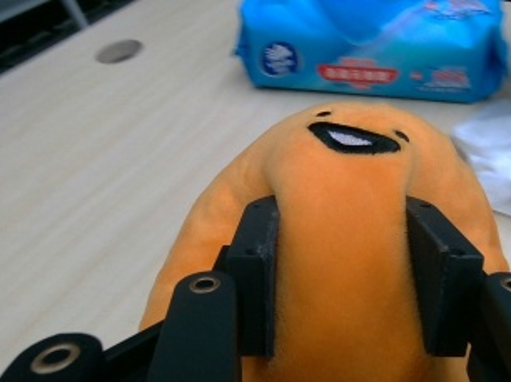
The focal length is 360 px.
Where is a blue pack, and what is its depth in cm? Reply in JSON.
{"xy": [414, 49], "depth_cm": 25.5}
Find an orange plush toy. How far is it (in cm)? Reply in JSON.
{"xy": [351, 155], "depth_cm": 9.7}
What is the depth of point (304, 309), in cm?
8.4
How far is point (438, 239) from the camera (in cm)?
7.8
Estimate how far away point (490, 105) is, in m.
0.266
